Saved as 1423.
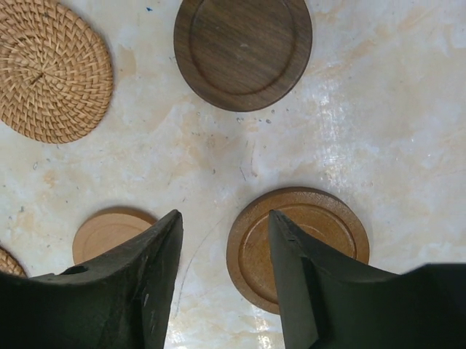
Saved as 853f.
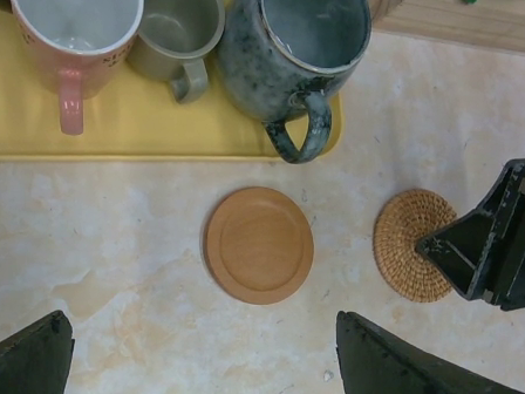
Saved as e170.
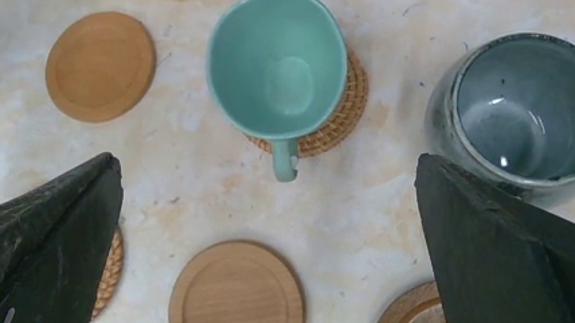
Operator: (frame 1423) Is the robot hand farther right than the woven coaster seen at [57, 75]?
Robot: yep
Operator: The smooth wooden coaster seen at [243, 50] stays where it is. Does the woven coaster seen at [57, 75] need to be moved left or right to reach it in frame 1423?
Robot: right
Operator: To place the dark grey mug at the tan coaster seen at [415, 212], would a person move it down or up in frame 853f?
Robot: down
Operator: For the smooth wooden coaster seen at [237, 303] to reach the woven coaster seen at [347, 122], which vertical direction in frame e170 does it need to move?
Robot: up
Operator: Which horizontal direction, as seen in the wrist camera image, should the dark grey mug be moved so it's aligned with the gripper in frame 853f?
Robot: left
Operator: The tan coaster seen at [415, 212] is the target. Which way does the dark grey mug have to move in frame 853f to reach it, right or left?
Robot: right
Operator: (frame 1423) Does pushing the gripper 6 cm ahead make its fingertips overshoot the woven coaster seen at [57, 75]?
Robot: nope
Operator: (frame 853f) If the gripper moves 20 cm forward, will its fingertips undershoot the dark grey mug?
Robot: yep
